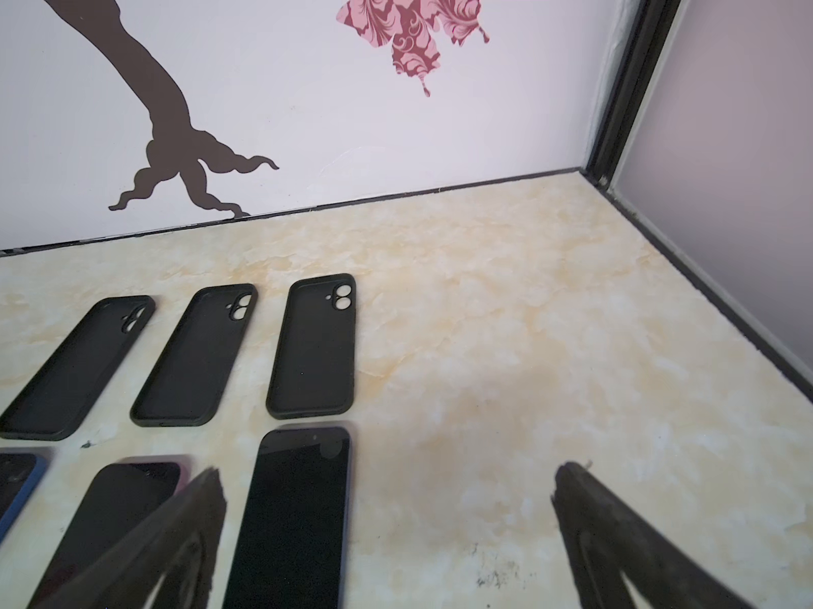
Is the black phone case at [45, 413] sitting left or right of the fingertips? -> Left.
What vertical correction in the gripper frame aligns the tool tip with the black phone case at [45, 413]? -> 5.6 inches down.
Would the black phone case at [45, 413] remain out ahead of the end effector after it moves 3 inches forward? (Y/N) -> Y.
